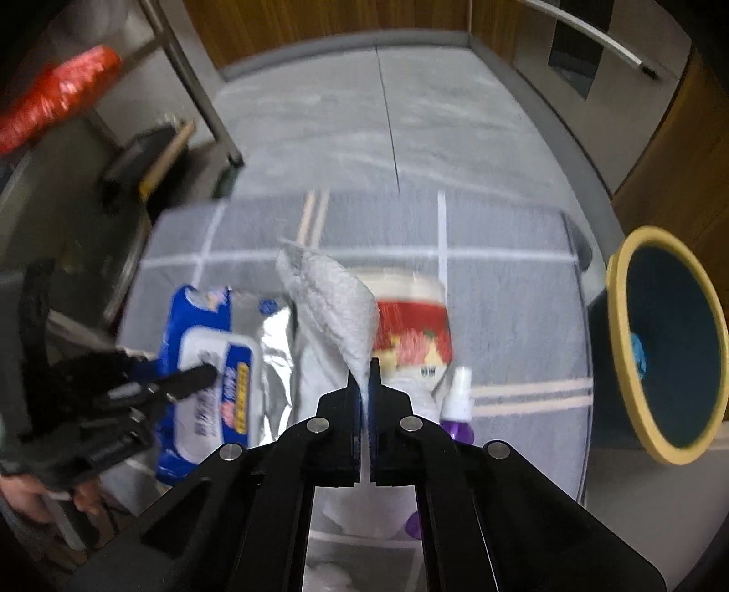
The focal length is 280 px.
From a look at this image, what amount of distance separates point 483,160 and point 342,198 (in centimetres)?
47.9

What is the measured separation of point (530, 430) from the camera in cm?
17.3

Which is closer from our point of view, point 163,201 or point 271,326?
point 271,326

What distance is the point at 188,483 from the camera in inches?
1.97

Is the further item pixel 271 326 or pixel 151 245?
pixel 151 245

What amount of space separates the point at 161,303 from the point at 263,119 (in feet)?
2.57

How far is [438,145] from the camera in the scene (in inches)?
23.24

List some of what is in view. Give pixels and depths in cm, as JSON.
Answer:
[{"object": "red flowered paper bowl", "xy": [410, 318], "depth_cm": 18.7}, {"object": "silver foil wrapper", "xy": [277, 355], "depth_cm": 20.0}, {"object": "metal rack leg", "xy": [200, 92], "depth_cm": 41.0}, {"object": "purple spray bottle", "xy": [459, 410], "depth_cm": 16.8}, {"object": "white used wipe", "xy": [332, 309], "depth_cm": 12.0}]

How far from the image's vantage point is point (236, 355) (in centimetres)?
18.6

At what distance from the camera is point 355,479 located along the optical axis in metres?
0.07

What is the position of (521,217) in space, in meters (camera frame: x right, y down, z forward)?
(0.152, -0.082, 0.235)

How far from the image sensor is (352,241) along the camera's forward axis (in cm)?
25.1

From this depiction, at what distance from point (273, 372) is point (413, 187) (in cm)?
48.8

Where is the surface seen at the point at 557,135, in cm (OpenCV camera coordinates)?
(49.8, -43.1, 50.3)

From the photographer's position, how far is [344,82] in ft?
2.52

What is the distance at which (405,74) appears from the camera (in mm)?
755

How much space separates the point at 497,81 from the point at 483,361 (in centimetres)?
106.8

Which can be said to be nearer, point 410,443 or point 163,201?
point 410,443
